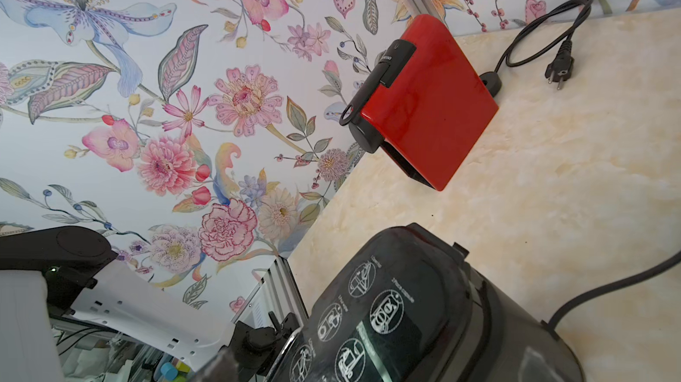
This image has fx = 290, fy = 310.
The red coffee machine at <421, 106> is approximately 21 cm in width.
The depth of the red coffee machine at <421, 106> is 45 cm.
